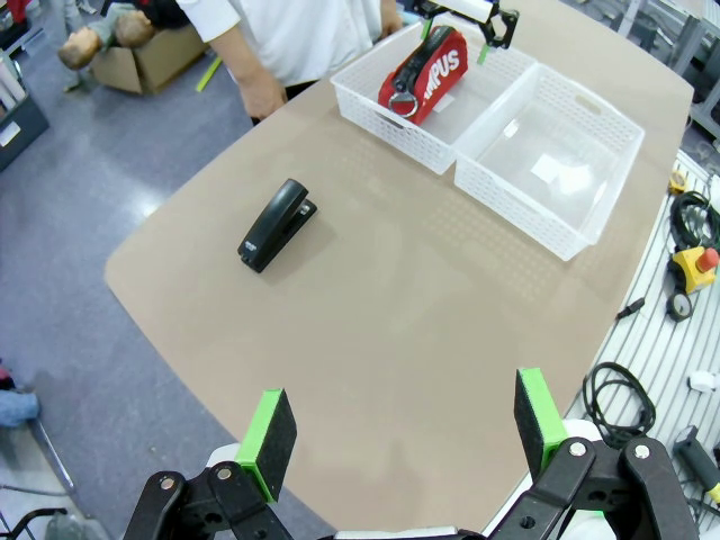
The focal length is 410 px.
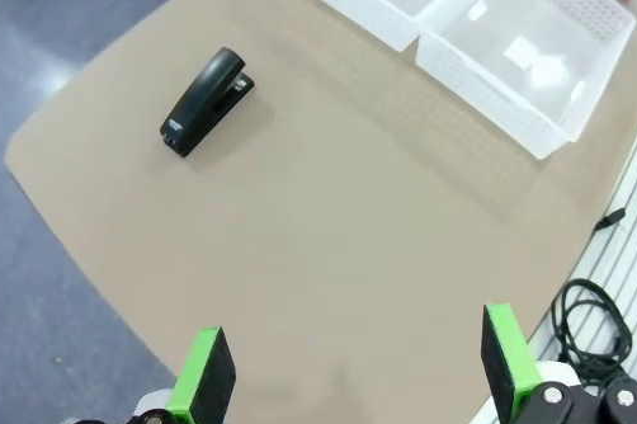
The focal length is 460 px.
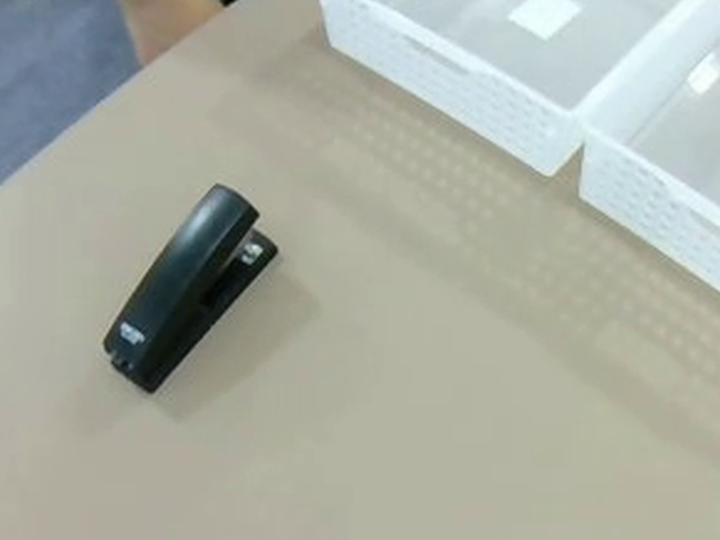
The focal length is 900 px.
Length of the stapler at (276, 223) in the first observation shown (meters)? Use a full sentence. At its longest, the stapler at (276, 223) in the first observation shown measures roughly 0.119 meters.
